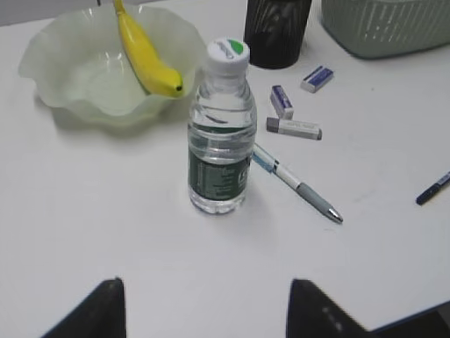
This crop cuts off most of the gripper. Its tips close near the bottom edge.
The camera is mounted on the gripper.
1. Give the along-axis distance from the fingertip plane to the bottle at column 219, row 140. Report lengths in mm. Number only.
235
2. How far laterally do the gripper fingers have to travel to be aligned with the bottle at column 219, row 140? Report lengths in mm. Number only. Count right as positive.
15
